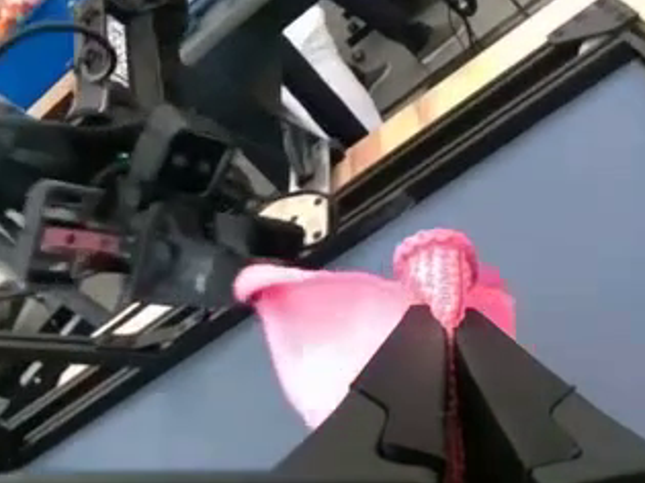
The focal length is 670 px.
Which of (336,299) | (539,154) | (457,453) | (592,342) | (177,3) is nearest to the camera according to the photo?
(457,453)

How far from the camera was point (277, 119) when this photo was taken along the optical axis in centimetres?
95.0

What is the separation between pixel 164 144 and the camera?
39.0cm

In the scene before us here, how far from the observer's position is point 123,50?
54.4cm

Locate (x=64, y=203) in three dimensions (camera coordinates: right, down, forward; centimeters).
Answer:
(-13.8, -2.1, 36.6)

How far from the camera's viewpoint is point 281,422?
47.1cm

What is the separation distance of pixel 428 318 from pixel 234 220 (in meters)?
0.296

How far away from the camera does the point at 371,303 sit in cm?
15.0

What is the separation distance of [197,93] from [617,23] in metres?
0.598

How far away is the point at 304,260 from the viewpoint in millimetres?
566

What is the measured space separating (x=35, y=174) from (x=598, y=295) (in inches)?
13.50

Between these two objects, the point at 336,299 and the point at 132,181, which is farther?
the point at 132,181

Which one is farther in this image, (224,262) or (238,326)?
(238,326)

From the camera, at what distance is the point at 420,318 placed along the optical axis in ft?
0.320

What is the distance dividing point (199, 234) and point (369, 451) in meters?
0.330

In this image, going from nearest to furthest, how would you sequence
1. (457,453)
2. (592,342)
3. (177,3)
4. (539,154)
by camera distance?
(457,453), (592,342), (539,154), (177,3)

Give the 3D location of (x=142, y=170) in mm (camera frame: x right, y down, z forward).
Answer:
(-103, -41, 389)

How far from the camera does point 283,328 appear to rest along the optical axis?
0.160 m

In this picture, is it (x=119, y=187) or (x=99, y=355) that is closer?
(x=119, y=187)

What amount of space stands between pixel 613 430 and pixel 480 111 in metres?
0.513

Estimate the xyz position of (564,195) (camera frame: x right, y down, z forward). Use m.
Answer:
(0.160, -0.031, 0.427)

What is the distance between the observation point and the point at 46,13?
1953mm

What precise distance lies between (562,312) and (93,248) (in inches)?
10.42
